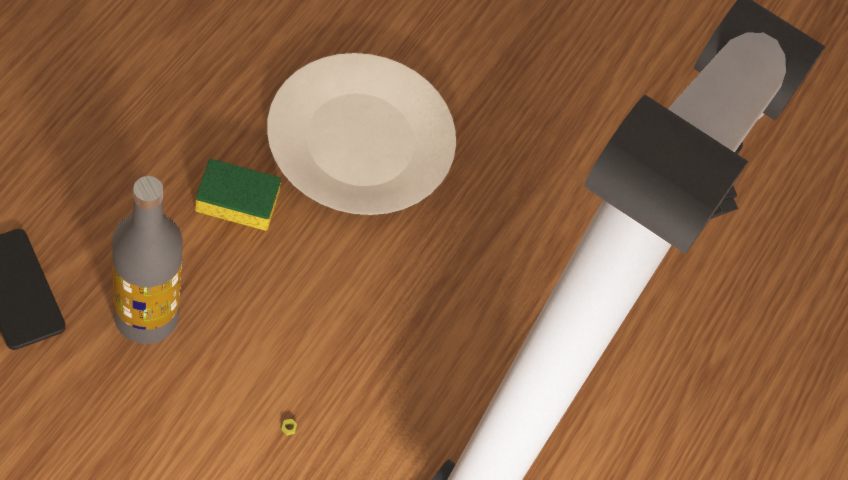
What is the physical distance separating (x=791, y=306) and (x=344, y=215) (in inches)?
23.06

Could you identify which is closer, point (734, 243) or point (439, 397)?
point (439, 397)

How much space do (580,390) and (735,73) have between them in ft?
2.132

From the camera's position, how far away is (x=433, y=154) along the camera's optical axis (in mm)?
2055

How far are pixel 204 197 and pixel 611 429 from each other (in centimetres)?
57.0

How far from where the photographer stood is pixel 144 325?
1.836 meters

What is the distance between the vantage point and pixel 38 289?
1.883 m

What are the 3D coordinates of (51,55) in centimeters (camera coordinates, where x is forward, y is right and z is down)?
(205.0, -48.0, -23.8)

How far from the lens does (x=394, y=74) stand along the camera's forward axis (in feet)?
6.890

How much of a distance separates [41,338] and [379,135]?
19.98 inches

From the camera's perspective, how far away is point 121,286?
1.772 meters

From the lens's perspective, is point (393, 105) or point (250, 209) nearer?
point (250, 209)

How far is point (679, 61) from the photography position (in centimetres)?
220.7

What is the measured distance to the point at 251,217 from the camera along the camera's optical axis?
6.415ft

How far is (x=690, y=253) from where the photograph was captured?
2.061m

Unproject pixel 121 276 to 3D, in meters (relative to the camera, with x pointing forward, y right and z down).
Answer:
(1.750, -0.333, 0.040)

